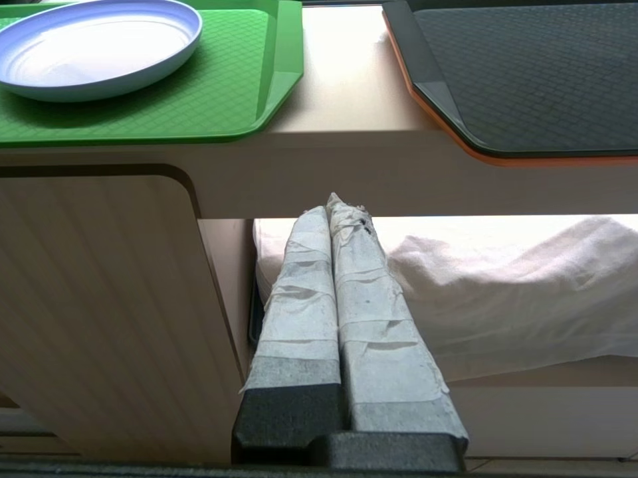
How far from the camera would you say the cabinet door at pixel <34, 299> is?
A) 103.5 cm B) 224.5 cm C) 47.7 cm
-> C
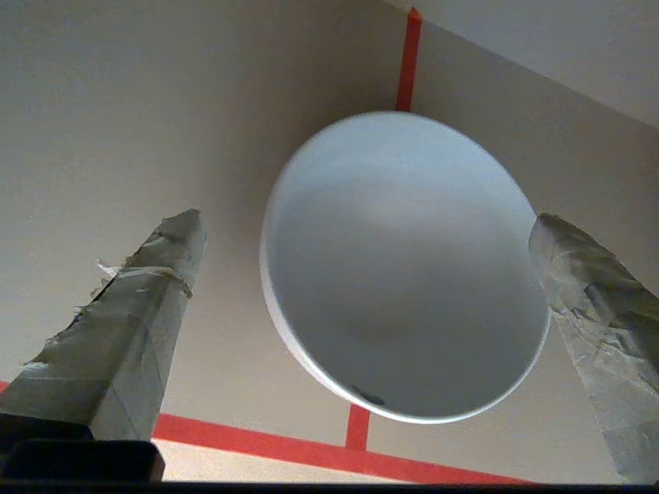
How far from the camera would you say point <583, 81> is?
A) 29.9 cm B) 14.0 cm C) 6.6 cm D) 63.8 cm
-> A
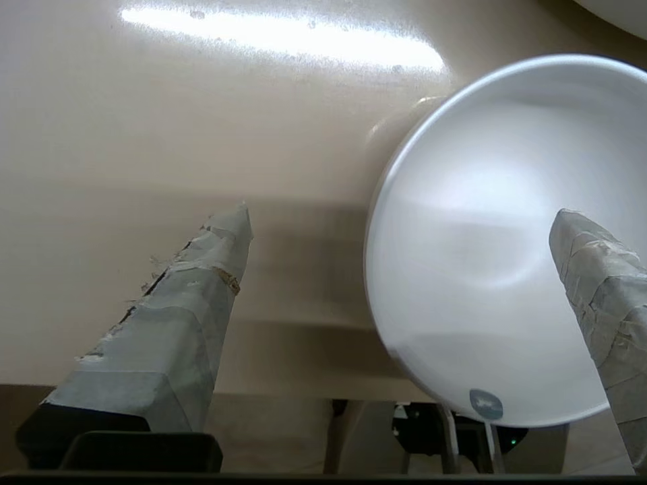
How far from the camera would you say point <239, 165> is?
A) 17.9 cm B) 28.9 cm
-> A
